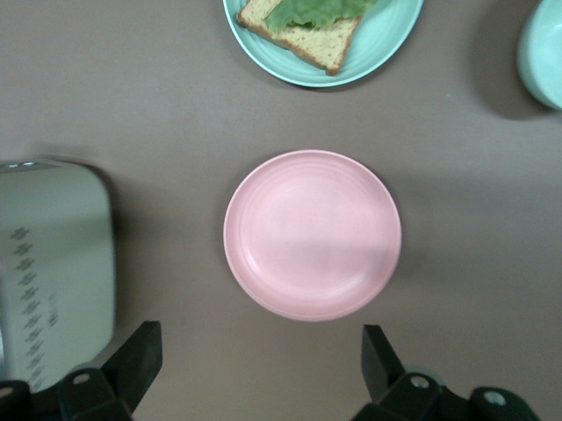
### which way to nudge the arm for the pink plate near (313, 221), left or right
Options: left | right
right

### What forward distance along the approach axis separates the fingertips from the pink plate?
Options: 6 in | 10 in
10 in

